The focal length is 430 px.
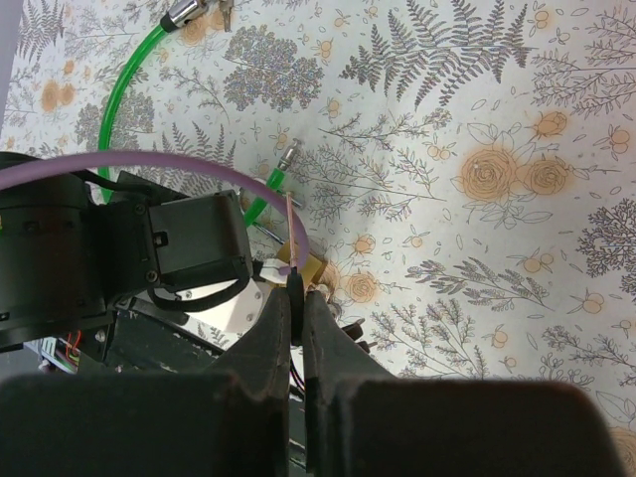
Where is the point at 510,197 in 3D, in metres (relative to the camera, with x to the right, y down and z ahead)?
(0.149, -0.032, 0.339)

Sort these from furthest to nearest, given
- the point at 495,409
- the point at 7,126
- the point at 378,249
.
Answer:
the point at 7,126, the point at 378,249, the point at 495,409

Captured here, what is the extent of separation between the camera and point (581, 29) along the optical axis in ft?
1.052

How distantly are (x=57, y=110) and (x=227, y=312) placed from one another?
473mm

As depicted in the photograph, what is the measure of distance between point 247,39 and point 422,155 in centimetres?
23.3

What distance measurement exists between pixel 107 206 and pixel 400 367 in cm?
26.8

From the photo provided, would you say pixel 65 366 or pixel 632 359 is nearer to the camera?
pixel 632 359

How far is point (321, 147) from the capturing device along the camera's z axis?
0.413 m

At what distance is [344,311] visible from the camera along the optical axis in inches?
15.65

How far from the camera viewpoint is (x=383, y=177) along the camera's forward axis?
38.5cm

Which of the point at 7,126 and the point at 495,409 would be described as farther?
the point at 7,126

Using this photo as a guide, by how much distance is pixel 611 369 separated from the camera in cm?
30.6

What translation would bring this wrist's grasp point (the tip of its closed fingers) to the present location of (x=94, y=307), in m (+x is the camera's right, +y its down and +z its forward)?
(-0.097, 0.012, 0.045)

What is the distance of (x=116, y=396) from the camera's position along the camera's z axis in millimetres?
32

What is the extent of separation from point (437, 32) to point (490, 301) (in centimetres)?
22.8

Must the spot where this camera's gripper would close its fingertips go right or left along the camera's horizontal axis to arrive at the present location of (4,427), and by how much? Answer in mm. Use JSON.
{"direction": "left", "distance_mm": 17}

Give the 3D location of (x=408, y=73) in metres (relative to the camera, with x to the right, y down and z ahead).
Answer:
(0.079, -0.144, 0.377)

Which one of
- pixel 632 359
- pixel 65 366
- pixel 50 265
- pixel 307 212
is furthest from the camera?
pixel 65 366

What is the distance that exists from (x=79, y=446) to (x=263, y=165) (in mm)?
424

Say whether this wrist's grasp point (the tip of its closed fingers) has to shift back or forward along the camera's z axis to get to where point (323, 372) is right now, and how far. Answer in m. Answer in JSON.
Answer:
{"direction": "back", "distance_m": 0.072}

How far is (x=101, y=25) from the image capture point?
56.4 centimetres

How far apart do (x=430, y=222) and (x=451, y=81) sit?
118mm

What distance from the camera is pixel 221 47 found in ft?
1.548

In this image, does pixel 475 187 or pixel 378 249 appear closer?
pixel 475 187

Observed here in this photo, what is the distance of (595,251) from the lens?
0.313m

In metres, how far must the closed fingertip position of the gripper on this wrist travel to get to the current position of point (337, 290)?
0.255

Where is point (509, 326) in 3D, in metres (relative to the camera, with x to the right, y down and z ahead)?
(0.148, 0.068, 0.336)
